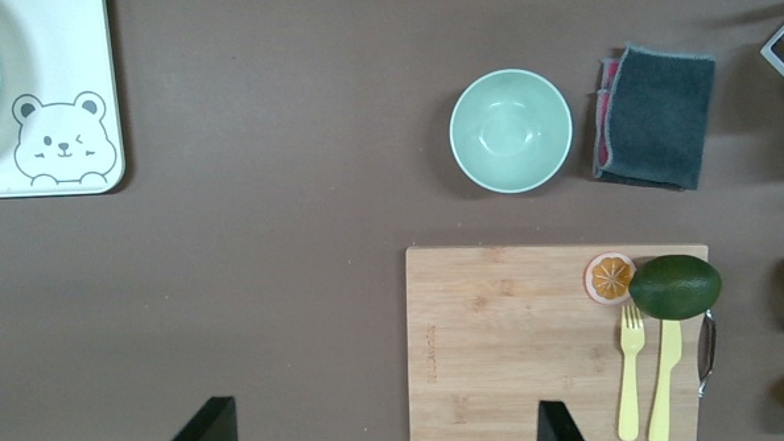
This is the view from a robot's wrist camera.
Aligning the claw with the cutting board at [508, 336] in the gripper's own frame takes 10.7 centimeters right and 10.9 centimeters down.
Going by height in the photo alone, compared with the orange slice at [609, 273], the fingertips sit lower.
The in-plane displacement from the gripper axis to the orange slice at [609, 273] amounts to 21.3 centimeters right and 3.7 centimeters down.
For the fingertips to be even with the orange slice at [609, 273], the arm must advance 38.6 centimeters.
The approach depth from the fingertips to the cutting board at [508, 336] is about 39.6 centimeters.
